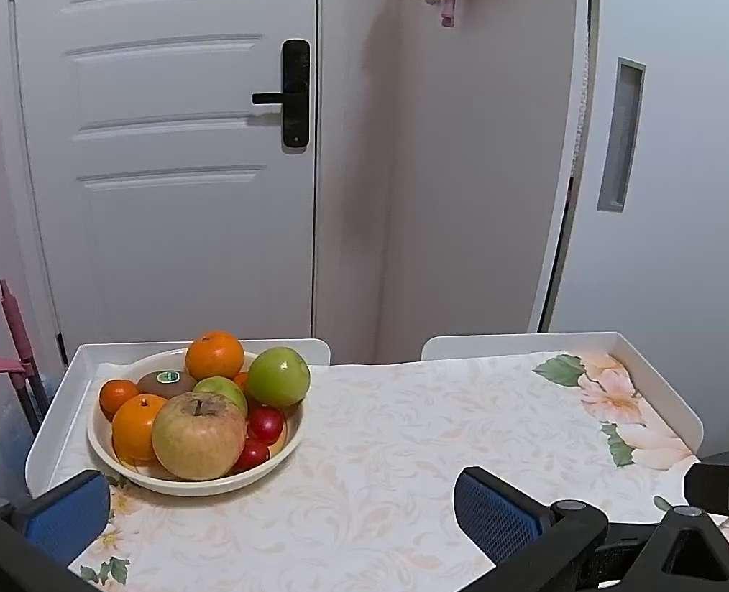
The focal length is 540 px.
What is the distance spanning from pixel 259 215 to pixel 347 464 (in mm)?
1011

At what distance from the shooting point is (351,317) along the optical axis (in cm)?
155.2

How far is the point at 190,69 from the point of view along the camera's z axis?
116.4 centimetres

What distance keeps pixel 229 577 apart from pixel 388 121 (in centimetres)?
118.7

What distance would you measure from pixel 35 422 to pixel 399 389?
521mm

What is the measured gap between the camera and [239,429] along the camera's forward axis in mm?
377

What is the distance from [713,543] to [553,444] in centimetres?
44.6

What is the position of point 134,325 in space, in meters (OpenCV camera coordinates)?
(-0.649, 0.078, 1.427)

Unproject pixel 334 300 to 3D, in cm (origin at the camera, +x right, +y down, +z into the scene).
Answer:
(-8.4, 1.3, 151.6)

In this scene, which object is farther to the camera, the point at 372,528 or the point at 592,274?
the point at 592,274

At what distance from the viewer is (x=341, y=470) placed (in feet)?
1.44

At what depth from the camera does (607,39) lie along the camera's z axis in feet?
1.78

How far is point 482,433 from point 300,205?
3.227ft

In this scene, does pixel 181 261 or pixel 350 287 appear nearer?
pixel 181 261

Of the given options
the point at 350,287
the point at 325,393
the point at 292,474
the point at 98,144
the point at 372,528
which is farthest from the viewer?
the point at 350,287

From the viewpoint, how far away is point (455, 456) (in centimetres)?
46.9

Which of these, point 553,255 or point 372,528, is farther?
point 553,255

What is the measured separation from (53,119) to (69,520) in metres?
1.33

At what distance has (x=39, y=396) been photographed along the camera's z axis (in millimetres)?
632

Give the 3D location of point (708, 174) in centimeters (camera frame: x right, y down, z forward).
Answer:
(50.8, -18.7, 65.4)

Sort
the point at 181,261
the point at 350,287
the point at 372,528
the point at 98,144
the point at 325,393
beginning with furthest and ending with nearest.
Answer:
the point at 350,287 → the point at 181,261 → the point at 98,144 → the point at 325,393 → the point at 372,528

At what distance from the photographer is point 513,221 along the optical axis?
73.7 cm

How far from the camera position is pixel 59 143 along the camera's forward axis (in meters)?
1.16
